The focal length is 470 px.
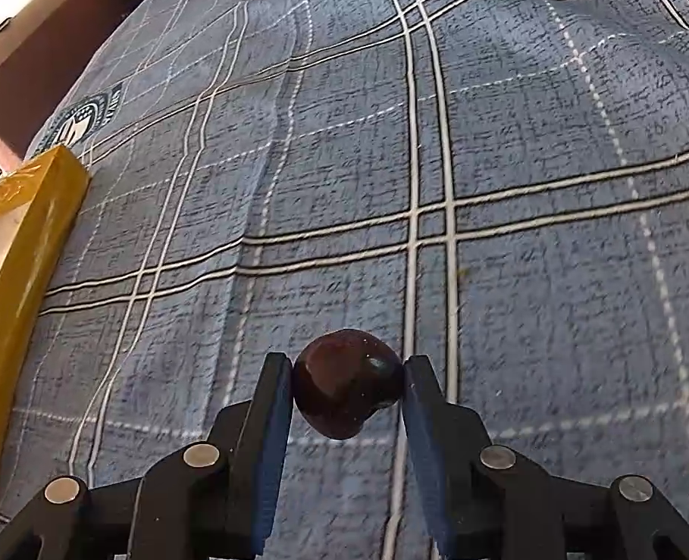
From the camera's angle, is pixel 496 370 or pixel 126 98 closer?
pixel 496 370

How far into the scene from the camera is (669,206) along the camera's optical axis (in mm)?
127

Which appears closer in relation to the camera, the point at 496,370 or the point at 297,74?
the point at 496,370

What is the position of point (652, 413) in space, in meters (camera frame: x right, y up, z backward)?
(0.082, -0.037, -0.101)

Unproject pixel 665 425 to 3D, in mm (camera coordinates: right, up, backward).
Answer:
(84, -40, -97)

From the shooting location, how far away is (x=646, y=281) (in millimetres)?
120

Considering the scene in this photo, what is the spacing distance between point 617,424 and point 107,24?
6.069ft

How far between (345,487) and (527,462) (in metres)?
0.07

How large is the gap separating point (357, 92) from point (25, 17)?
155.8cm

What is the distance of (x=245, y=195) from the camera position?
0.23 metres

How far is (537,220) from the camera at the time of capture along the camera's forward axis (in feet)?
0.49

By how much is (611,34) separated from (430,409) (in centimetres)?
18.6

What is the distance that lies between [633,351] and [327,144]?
167 millimetres

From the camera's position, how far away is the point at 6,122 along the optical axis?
1.07 meters

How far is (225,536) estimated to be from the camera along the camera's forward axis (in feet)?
0.21

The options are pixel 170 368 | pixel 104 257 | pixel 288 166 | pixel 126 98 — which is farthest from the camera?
pixel 126 98

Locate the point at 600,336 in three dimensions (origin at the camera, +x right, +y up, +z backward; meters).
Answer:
(0.075, -0.018, -0.121)

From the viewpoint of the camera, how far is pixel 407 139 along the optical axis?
7.80 inches

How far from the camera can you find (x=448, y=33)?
0.740ft

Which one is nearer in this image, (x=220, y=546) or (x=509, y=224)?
(x=220, y=546)

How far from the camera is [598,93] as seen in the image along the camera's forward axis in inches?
6.41

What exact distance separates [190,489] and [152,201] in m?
0.23

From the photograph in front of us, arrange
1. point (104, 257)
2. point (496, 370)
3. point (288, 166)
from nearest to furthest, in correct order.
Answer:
1. point (496, 370)
2. point (288, 166)
3. point (104, 257)
